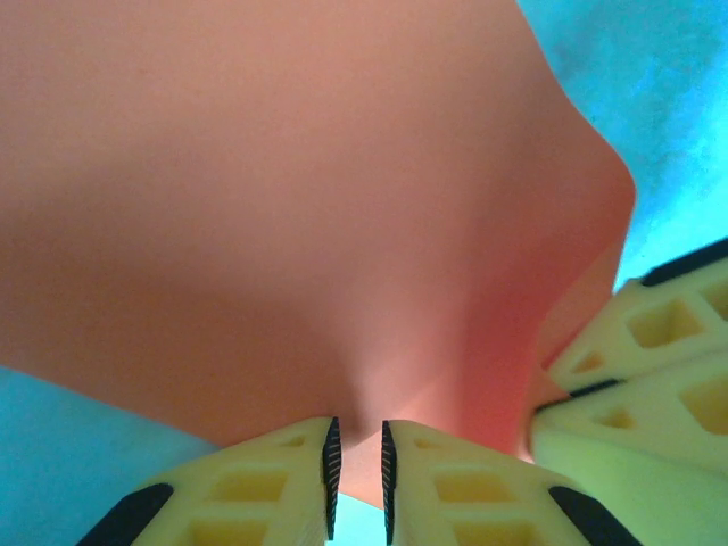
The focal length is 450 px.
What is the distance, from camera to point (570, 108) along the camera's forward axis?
106mm

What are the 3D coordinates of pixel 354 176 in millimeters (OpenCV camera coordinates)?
(0, -18, 79)

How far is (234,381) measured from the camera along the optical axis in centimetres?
7.8

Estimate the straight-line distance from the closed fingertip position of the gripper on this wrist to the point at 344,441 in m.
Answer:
0.005

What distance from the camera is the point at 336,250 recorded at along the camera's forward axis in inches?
3.20

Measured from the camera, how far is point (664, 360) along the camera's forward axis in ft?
0.25

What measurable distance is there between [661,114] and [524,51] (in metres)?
0.07

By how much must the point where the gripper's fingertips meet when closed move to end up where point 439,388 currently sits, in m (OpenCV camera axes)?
(0.019, -0.007, 0.014)

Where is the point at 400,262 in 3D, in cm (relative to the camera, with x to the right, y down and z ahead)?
(0.9, -0.3, 9.1)

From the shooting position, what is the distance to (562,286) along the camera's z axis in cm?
12.6

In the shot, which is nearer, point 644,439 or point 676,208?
point 644,439

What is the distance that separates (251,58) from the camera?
0.06 meters

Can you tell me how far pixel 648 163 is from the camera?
13.3 cm

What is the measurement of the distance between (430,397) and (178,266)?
6.8 cm

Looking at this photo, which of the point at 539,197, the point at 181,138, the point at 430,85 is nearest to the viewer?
the point at 181,138

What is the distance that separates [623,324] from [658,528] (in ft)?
0.11

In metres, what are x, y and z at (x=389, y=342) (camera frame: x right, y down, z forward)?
(0.007, 0.014, 0.095)

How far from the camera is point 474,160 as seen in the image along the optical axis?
0.307 ft

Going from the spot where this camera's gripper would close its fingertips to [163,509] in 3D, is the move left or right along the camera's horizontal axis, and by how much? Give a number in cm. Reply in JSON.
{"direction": "left", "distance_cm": 2.6}

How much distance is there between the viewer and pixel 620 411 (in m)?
0.07

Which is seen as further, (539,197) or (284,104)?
(539,197)

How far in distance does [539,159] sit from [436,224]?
34mm

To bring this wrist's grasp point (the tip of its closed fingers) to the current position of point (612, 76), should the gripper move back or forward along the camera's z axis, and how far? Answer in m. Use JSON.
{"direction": "forward", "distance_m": 0.018}

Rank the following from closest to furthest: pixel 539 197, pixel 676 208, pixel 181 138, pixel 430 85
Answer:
pixel 181 138 < pixel 430 85 < pixel 539 197 < pixel 676 208

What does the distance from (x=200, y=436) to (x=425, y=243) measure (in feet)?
0.18
